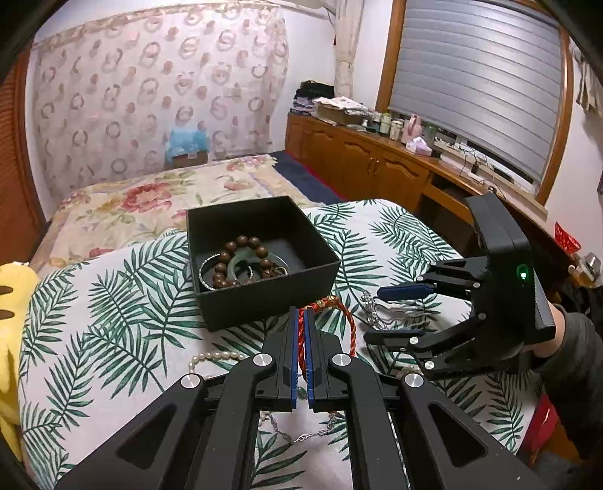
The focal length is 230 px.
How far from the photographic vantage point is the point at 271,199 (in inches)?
10.85

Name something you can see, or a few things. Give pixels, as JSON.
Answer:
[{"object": "wooden bead bracelet", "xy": [241, 260]}, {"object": "silver bangle", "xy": [207, 269]}]

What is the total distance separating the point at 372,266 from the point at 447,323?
124 mm

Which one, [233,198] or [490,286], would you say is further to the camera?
[233,198]

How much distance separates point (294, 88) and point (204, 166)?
1366 millimetres

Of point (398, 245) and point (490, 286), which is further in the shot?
point (398, 245)

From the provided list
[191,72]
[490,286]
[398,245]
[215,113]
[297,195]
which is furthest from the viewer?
[215,113]

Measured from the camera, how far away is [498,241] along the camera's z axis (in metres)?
0.096

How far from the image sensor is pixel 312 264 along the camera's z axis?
257mm

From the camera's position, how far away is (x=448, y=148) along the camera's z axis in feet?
4.159

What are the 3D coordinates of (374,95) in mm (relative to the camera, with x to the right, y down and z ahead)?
(632, -1406, 1590)

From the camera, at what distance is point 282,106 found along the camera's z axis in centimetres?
190.3

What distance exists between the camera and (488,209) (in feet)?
0.400

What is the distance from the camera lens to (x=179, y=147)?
1560 millimetres

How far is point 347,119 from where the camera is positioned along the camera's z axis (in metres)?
1.499

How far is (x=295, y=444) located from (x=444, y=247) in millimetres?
380

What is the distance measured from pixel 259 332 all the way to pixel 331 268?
0.088 metres

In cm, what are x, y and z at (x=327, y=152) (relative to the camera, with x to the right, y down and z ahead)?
(21.2, -83.8, 172.7)
